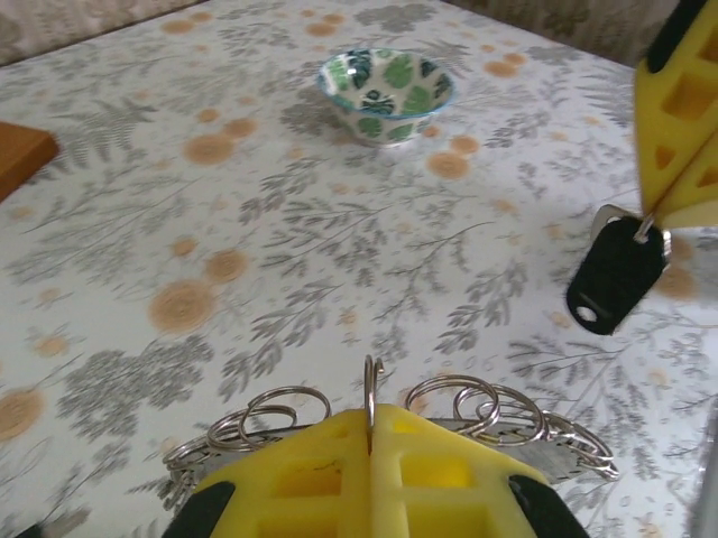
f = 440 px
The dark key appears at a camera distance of 132 millimetres.
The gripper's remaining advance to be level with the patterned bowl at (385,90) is 408 millimetres.
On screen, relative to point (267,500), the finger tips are higher.
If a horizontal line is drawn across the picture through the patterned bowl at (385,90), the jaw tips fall below it.
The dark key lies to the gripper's right.
